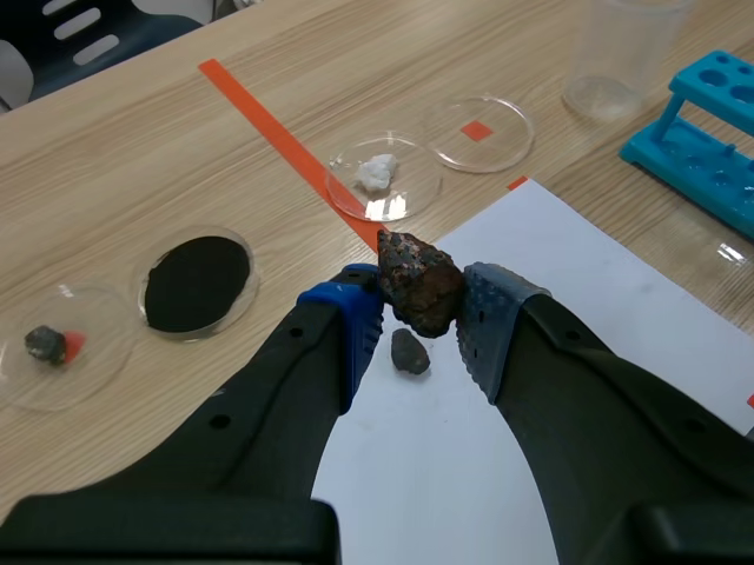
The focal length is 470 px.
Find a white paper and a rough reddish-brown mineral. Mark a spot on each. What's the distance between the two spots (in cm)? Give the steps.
White paper: pixel (636, 316), depth ~ 29.4 cm
Rough reddish-brown mineral: pixel (416, 281), depth ~ 13.8 cm
Gap across the image ~ 15.4 cm
Depth gap = 29.4 - 13.8 = 15.6 cm
Total distance = sqrt(gap across the image**2 + depth gap**2) = sqrt(15.4**2 + 15.6**2) = 21.9 cm
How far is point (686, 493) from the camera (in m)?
0.07
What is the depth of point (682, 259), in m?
0.31
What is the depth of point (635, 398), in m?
0.08
